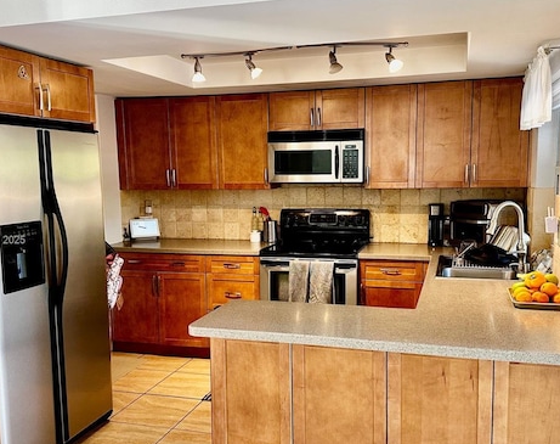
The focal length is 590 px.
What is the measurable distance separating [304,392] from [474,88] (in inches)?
115

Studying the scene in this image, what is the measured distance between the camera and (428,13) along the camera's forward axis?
7.86 feet

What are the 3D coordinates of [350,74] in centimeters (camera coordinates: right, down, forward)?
(50, -105, 431)

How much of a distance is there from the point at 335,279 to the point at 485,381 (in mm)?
2342

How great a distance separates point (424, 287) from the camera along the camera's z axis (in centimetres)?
323

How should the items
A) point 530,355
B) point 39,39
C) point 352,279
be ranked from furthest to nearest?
1. point 352,279
2. point 39,39
3. point 530,355

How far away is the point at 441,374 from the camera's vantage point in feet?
7.29

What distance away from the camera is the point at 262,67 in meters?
4.57

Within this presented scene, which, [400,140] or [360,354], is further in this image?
[400,140]

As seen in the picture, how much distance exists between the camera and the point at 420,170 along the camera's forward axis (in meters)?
4.57

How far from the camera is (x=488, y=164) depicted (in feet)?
14.5

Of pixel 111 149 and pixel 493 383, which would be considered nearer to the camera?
pixel 493 383

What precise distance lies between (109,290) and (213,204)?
1.76 meters

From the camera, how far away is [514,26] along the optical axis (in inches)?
103

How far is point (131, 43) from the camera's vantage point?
112 inches

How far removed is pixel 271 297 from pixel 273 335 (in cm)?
235

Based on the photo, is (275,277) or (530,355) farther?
(275,277)

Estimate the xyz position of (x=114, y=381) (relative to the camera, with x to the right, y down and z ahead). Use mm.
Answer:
(-1238, 1192, 4382)

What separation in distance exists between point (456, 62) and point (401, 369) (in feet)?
8.51

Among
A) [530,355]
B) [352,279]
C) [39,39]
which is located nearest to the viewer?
[530,355]

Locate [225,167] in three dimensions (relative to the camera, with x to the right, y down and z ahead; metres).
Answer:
(-0.46, -0.45, 4.95)

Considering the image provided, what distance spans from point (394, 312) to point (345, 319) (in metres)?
0.27

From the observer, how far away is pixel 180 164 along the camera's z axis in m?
5.03
